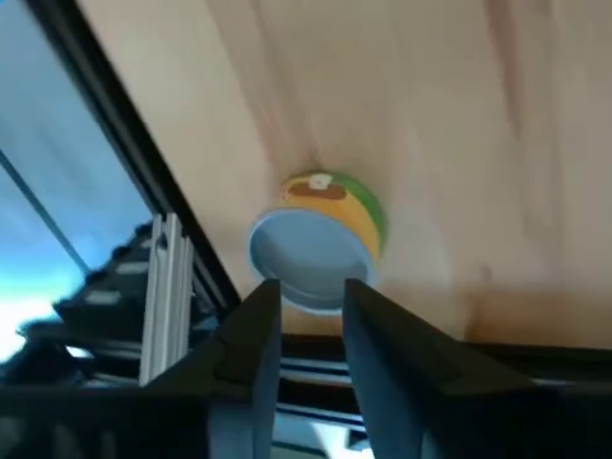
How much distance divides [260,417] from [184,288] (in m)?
0.217

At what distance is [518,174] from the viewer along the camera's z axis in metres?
0.175

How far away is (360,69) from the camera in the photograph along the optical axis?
0.562ft

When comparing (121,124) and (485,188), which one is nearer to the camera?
(485,188)

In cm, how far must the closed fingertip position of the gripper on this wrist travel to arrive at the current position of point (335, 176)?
10.6

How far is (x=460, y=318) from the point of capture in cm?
23.3

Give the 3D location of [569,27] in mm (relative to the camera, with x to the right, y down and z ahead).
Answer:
(87, -67, 140)

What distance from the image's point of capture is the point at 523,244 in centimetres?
19.4

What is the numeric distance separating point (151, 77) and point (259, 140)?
6.6 cm

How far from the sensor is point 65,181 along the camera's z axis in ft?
3.406

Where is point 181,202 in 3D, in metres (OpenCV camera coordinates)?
(-0.080, -0.018, 0.262)

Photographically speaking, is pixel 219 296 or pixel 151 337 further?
pixel 219 296

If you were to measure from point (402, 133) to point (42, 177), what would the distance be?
1161 mm

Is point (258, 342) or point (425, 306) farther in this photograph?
point (425, 306)

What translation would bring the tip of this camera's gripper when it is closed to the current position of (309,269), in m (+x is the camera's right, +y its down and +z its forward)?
(-0.002, 0.003, 0.105)

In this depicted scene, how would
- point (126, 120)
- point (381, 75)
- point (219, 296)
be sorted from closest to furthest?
point (381, 75), point (126, 120), point (219, 296)

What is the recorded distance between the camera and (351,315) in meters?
0.104

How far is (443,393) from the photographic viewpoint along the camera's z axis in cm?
6.3

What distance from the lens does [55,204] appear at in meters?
1.111

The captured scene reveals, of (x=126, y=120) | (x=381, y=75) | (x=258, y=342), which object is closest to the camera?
(x=258, y=342)

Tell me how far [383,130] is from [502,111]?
47 millimetres

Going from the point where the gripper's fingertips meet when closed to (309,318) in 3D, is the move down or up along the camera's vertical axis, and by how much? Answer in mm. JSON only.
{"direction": "down", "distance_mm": 42}

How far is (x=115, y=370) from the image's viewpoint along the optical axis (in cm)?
39.9

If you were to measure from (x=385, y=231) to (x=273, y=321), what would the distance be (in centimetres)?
14.7

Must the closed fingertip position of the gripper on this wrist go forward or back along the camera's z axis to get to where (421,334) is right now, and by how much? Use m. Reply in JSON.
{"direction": "back", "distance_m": 0.035}

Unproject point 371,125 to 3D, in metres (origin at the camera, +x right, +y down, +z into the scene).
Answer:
(0.029, -0.046, 0.185)

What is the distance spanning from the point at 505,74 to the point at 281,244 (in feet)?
0.397
